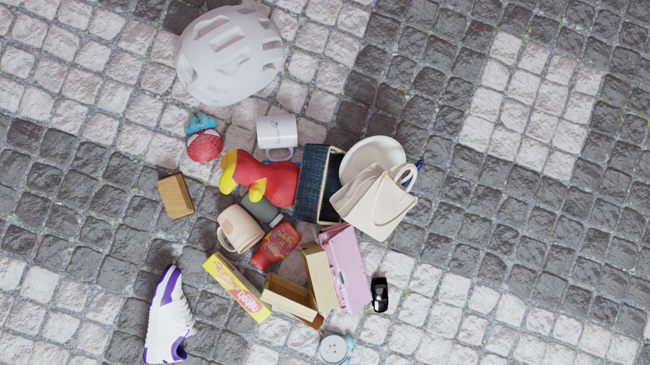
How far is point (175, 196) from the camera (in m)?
1.12
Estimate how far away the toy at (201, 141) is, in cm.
116.7
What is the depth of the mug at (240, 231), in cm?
116.1
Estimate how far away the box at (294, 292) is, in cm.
108.2
